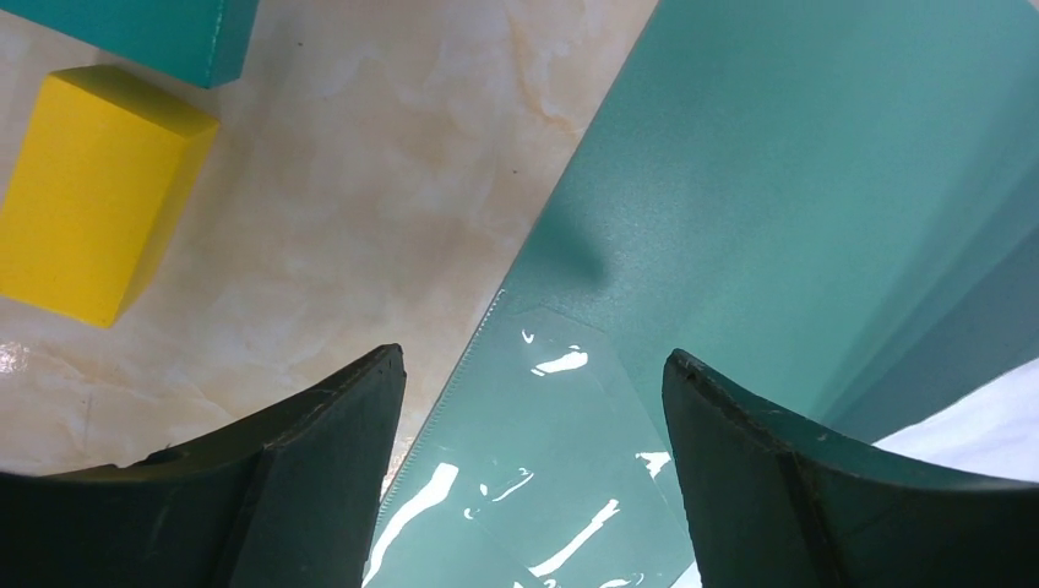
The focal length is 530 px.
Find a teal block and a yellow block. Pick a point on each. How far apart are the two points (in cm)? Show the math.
Teal block: at (181, 37), depth ≈ 9.8 cm
Yellow block: at (117, 143), depth ≈ 10.4 cm
Offset across the image ≈ 2.5 cm
Depth offset = 10.4 - 9.8 = 0.6 cm
Total distance = √(offset across the image² + depth offset²) = √(2.5² + 0.6²) = 2.6 cm
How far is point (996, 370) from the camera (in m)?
0.24
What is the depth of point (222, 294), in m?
0.15
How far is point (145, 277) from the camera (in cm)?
13.0
